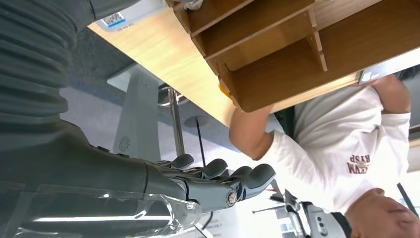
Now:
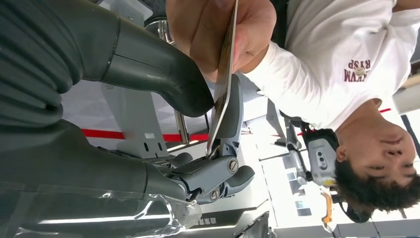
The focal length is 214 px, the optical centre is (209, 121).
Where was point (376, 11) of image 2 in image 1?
[367, 118]
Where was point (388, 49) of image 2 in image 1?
[382, 145]
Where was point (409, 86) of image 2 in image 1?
hidden
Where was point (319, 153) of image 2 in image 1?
[319, 218]
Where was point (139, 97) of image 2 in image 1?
[149, 160]
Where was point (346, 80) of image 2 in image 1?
[351, 172]
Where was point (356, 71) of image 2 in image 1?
[358, 164]
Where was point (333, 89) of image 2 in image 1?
[337, 179]
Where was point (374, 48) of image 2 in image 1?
[371, 145]
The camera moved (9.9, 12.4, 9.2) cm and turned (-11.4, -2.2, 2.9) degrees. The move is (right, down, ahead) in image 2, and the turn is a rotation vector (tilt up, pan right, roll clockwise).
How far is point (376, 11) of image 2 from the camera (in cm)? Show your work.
Same point in image 1: (367, 118)
Lens distortion: small
Without the rotation = (367, 118) rotated by (11.4, 2.2, -2.9) degrees = (383, 65)
Disparity in y = 65 - 11 = 54 px
Pixels from centre = 65 - 121 = -56 px
Depth = (focal length · move down - pixels from centre · move ahead) / disparity = (214 · 12.4 - (-56) · 9.2) / 54 = (2653.6 - (-515.2)) / 54 = 3168.8 / 54 = 58.7 cm
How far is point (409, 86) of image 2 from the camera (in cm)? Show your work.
Same point in image 1: hidden, so can't triangulate
Depth ≈ 222.6 cm
